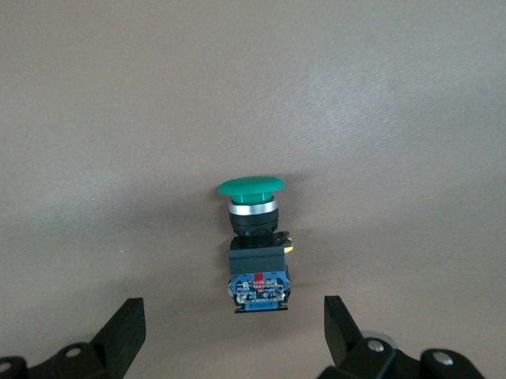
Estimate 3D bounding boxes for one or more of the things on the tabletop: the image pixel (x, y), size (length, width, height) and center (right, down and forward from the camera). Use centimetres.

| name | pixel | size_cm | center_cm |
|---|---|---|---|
| green push button switch | [244, 190] | [3.6, 1.5, 2.9] | [0.0, 0.0, 18.6] |

